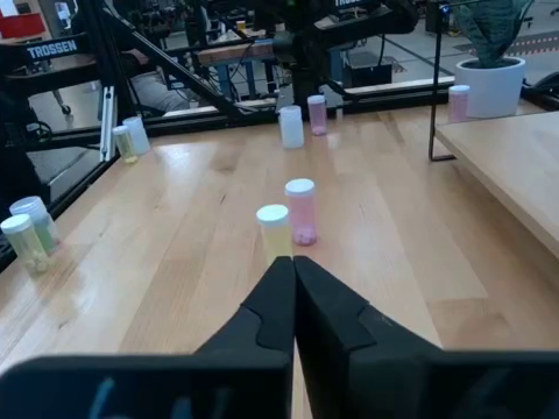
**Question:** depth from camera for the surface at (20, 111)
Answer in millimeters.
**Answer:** I'd say 777 millimeters.

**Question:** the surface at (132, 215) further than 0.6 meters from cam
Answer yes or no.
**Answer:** no

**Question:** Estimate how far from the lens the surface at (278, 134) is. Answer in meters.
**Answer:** The camera is 0.671 meters from the surface at (278, 134).

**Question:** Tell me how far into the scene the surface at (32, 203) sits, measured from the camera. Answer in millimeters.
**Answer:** Around 398 millimeters.

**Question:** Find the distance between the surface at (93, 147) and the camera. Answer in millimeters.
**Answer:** Maybe 746 millimeters.

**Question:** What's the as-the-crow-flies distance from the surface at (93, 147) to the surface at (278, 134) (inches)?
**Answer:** Around 15.2 inches.

